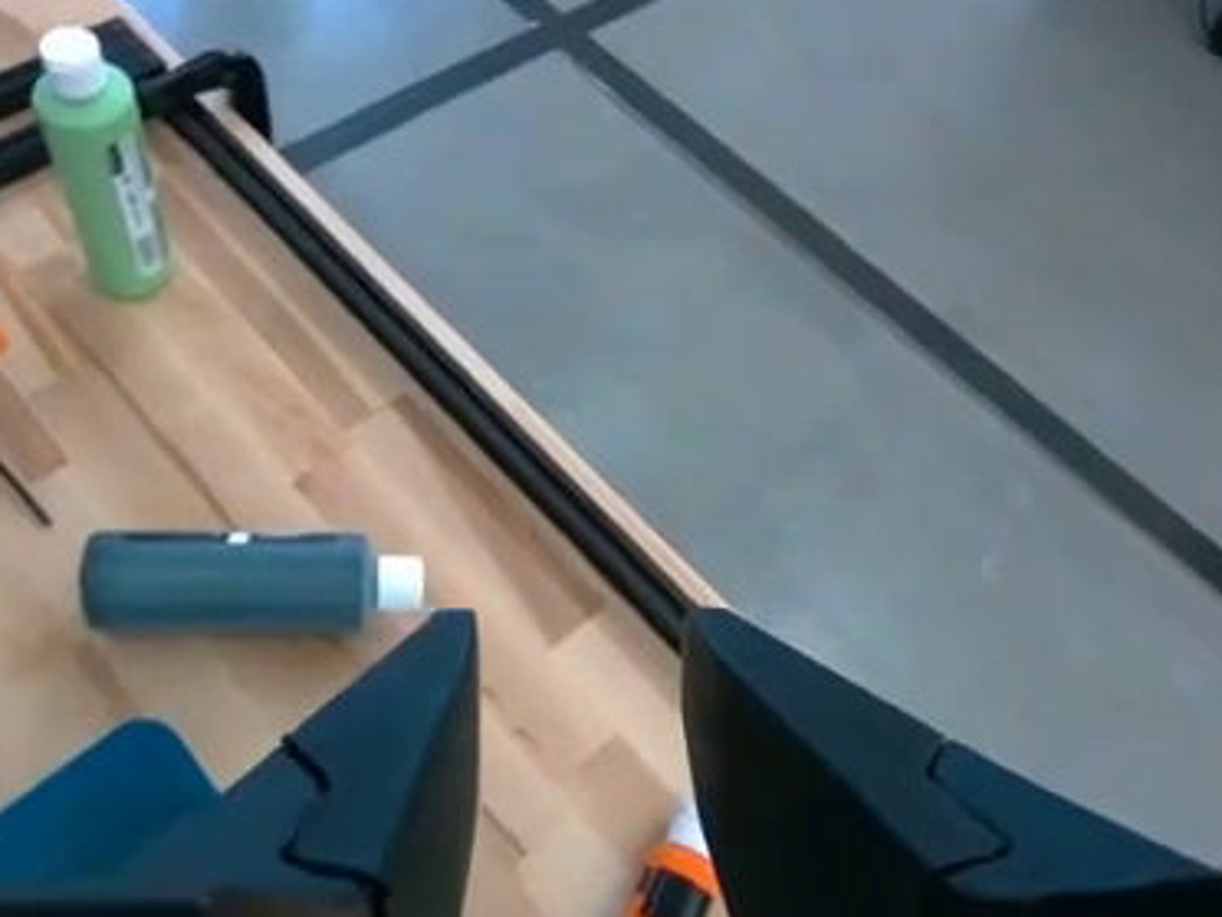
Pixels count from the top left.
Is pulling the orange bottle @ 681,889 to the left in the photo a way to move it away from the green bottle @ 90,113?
no
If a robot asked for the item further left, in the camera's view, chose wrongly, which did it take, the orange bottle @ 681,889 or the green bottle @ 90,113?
the orange bottle
